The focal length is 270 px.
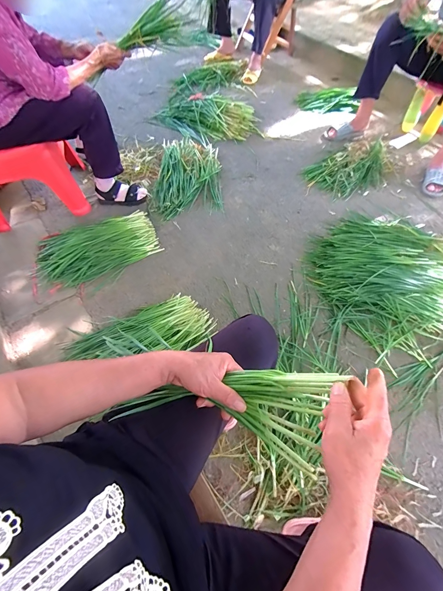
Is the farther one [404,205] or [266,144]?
[266,144]

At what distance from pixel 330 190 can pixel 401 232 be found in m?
0.376

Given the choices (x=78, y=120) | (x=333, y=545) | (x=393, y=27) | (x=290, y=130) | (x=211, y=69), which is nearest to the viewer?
(x=333, y=545)

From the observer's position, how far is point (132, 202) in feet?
4.094

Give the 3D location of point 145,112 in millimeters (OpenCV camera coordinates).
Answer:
(-473, -1131, 1697)

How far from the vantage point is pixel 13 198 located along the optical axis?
1.277 m

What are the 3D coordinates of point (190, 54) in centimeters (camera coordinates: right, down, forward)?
(-24.7, -190.4, 216.3)

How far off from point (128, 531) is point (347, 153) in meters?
1.658

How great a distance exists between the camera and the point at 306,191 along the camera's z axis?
1.307 metres

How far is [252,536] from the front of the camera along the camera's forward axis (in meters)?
0.405

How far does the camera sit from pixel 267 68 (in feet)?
6.504

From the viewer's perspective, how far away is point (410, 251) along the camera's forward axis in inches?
40.14

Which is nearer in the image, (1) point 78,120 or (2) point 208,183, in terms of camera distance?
(1) point 78,120

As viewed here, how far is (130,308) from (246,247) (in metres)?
0.517

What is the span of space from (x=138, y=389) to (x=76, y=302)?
765 millimetres

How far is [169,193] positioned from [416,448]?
4.206 feet

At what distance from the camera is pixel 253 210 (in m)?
1.251

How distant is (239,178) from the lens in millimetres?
1352

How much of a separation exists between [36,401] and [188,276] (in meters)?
0.774

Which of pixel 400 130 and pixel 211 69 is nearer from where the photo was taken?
pixel 400 130

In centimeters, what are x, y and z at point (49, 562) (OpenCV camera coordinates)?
(-11.2, 17.3, 17.8)

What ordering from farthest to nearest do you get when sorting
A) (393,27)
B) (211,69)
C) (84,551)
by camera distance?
1. (211,69)
2. (393,27)
3. (84,551)

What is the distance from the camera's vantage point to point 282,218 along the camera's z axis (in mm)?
1229
